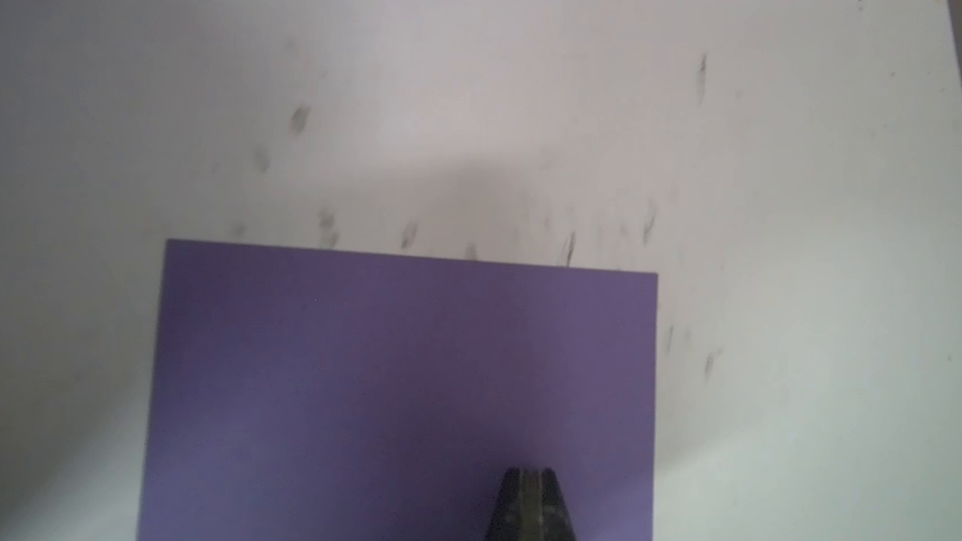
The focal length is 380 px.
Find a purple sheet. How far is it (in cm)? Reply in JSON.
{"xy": [391, 406], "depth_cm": 8.3}
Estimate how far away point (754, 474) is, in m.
0.115
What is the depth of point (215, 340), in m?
0.074
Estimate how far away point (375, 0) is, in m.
0.087
